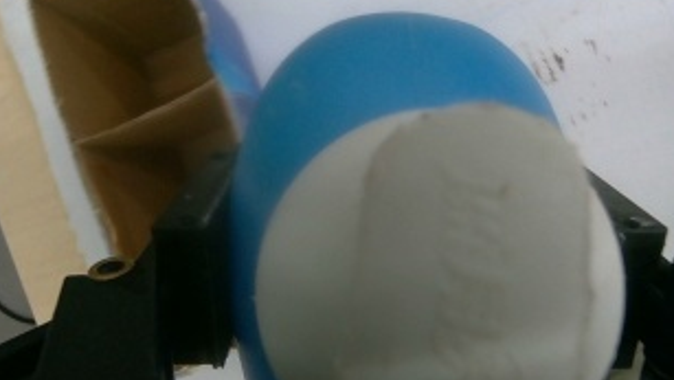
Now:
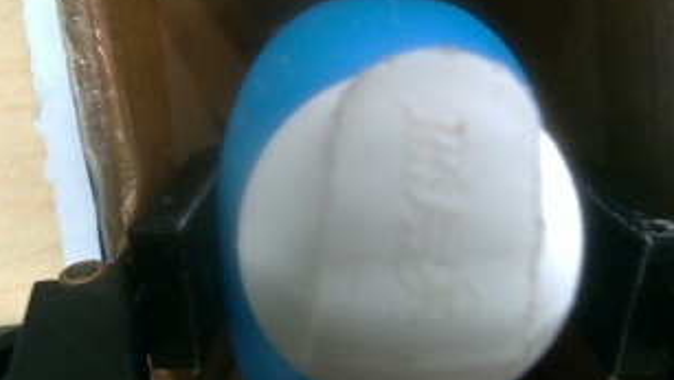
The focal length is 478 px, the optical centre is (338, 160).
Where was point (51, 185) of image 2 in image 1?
[83, 256]
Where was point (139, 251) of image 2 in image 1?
on the gripper
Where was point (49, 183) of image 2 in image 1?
[82, 255]
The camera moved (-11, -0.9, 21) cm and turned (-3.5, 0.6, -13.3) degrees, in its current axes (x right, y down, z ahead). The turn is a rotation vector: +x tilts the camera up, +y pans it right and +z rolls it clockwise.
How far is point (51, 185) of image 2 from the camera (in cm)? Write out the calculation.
Same point in image 1: (83, 256)
Lens distortion: small
Corrected for the turn = (83, 256) rotated by (3.5, -0.6, 13.3) degrees = (66, 165)
Disparity in y = 165 - 185 = -20 px
Pixels from centre = 165 - 160 = 5 px
Depth = (focal length * move down - pixels from centre * move ahead) / disparity = (478 * (-0.9) - 5 * 21) / (-20) = (-430.2 - 105) / (-20) = -535.2 / (-20) = 26.8 cm
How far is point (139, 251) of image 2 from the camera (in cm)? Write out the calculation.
Same point in image 1: it moves with the camera, so can't triangulate
Estimated depth ≈ 6.7 cm
